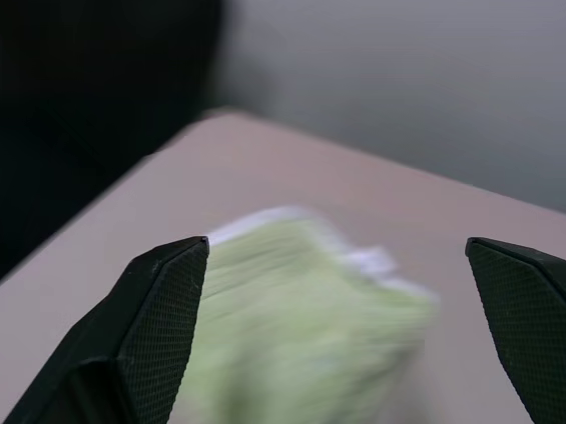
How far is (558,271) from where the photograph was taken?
0.07 metres

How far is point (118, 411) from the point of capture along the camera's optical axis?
6.3 cm

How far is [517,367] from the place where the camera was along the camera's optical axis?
79mm

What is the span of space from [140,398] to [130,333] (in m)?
0.01

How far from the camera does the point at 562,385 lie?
0.07 meters

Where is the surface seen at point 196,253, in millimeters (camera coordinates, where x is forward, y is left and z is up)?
(96, 21, -10)

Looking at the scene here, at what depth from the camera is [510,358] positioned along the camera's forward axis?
82 millimetres

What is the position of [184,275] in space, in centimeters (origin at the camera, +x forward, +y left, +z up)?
(8.7, 2.1, -1.4)

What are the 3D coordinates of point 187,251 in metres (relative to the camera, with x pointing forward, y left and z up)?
(0.090, 0.021, -0.009)

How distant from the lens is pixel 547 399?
69mm

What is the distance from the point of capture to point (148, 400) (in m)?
0.07

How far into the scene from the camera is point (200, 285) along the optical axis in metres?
0.10

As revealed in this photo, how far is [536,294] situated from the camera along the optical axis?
0.07 metres
